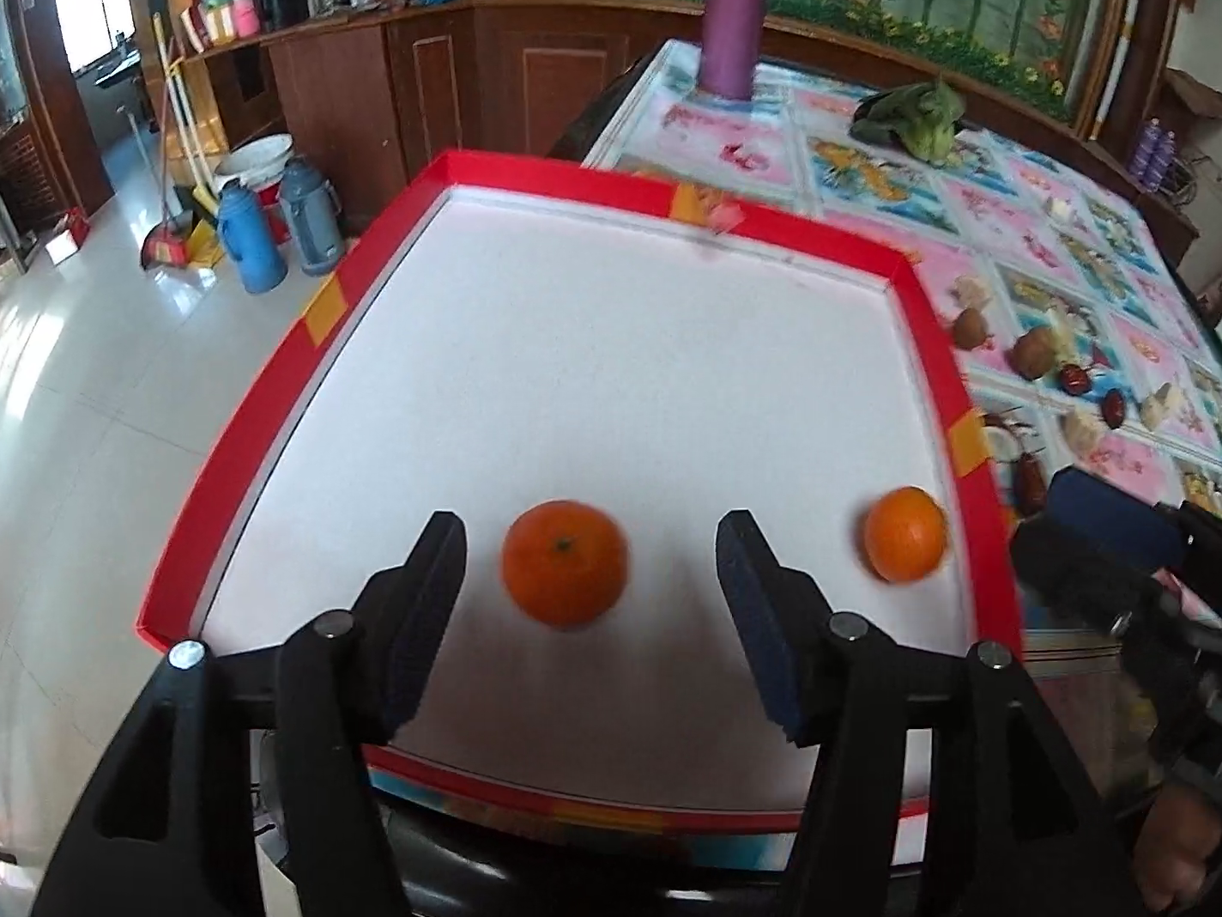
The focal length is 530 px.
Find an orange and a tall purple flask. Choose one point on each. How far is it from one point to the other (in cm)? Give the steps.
Orange: pixel (562, 558), depth ~ 12.3 cm
Tall purple flask: pixel (744, 23), depth ~ 41.3 cm
Offset in the image plane ~ 43.3 cm
Depth offset = 41.3 - 12.3 = 29.0 cm
Total distance = sqrt(offset in the image plane**2 + depth offset**2) = sqrt(43.3**2 + 29.0**2) = 52.1 cm
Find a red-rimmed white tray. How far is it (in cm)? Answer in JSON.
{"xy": [524, 337], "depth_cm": 21.1}
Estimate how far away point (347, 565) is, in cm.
14.5
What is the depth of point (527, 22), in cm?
112.2
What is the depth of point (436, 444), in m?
0.175
